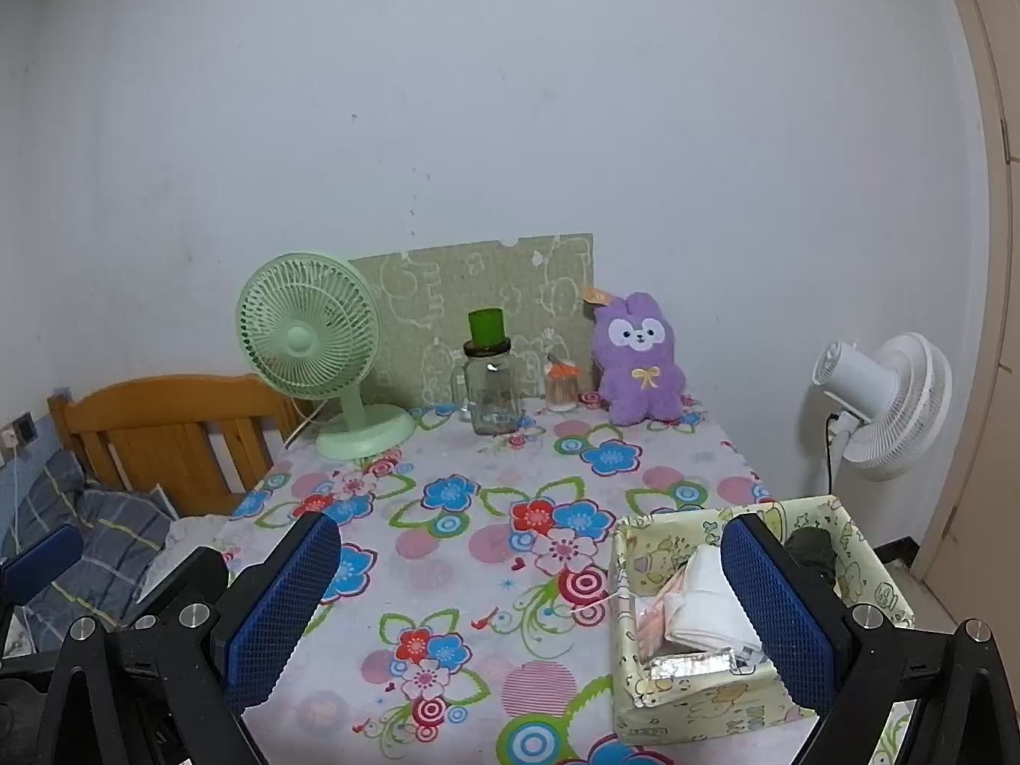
need width of the purple plush rabbit @ (643, 383)

11.9 cm

Out of the pale yellow patterned box @ (713, 701) and the purple plush rabbit @ (643, 383), which is closer in?

the pale yellow patterned box

Measure the straight-line distance from the pale yellow patterned box @ (713, 701) to the white fan @ (896, 394).

70.4 cm

